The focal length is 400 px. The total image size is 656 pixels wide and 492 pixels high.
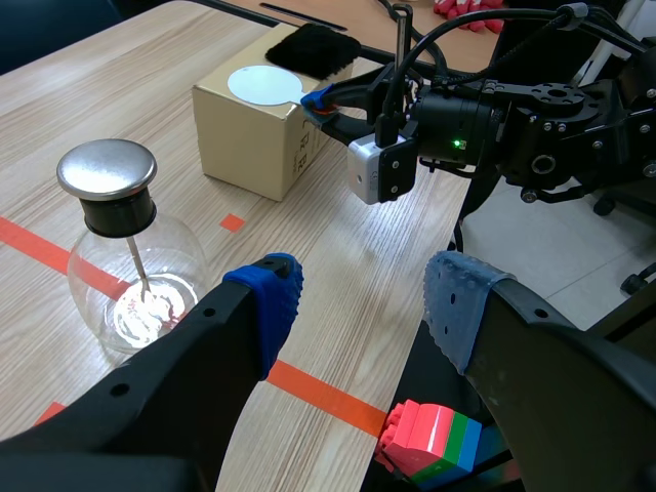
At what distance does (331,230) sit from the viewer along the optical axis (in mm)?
416

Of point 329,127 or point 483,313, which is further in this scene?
point 329,127

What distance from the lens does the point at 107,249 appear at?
0.24m

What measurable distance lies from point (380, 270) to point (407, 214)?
86 mm

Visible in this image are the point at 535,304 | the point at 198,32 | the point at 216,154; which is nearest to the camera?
the point at 535,304

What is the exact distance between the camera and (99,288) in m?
0.25

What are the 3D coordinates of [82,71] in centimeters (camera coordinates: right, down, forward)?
(-33.4, -24.6, 53.5)

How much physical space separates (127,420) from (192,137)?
18.29 inches

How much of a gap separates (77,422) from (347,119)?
33.2 centimetres

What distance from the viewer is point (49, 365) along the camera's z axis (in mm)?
297

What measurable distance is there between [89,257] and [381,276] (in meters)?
0.24

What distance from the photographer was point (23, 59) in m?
0.54

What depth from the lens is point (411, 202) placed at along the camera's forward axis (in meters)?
0.46

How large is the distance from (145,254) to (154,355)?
0.19 meters

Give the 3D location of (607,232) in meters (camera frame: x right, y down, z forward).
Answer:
(1.069, -0.085, 1.543)

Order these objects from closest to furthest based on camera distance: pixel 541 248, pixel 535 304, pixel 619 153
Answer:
pixel 535 304 < pixel 619 153 < pixel 541 248

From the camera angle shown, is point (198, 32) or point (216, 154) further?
point (198, 32)

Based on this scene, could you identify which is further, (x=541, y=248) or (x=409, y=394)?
(x=541, y=248)

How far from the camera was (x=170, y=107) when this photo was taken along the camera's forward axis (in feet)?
1.67

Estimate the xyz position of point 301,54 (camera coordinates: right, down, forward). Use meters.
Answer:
(-0.030, -0.204, 0.410)

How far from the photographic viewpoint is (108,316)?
0.875 ft

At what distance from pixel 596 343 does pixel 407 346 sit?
0.896 feet

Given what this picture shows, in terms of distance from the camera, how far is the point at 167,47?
0.60m
